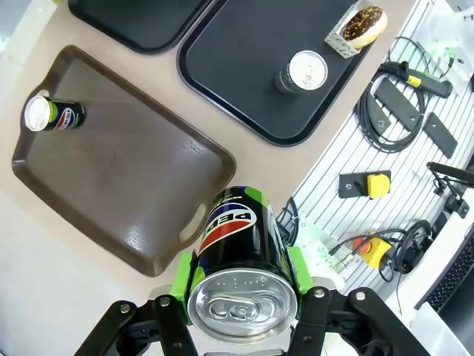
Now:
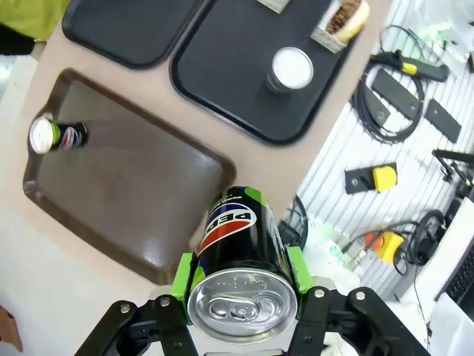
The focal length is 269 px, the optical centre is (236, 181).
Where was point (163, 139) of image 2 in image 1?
[163, 128]
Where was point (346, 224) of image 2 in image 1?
[335, 227]
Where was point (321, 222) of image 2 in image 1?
[312, 222]
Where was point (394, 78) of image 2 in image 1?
[397, 89]
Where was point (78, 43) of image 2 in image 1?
[84, 20]
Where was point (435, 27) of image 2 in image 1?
[443, 43]
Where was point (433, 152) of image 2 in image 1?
[428, 164]
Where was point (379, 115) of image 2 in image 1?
[379, 123]
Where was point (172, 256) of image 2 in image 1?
[162, 247]
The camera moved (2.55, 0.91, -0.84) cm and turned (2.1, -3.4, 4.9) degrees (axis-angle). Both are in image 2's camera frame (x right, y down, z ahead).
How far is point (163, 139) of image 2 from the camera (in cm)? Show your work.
In image 1: (163, 128)
Lens distortion: small
With the camera's turn undone = (163, 128) rotated by (-2.1, 3.4, -4.9) degrees = (177, 144)
Shift in x = 177 - 163 = 14 px
Pixels from centre = 177 - 236 = -59 px
Depth = (focal length × move right - pixels from centre × move ahead) / shift = (269 × 2.55 - (-59) × (-0.84)) / 14 = (685.95 - 49.56) / 14 = 636.39 / 14 = 45.5 cm
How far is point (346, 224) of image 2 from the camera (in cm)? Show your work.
In image 1: (335, 227)
Lens distortion: too large to triangulate
Estimated depth ≈ 65.4 cm
